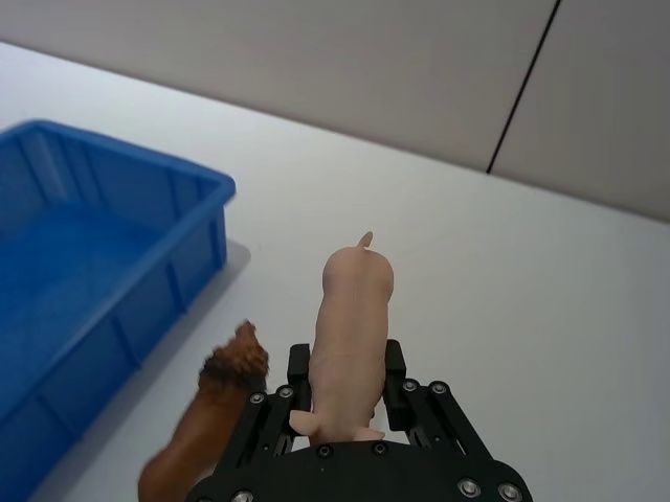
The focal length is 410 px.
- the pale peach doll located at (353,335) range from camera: 154 mm
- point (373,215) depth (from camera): 386 mm
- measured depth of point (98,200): 336 mm
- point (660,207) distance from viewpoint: 423 mm
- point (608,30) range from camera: 350 mm
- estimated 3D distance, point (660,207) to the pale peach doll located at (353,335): 433 mm
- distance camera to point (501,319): 309 mm
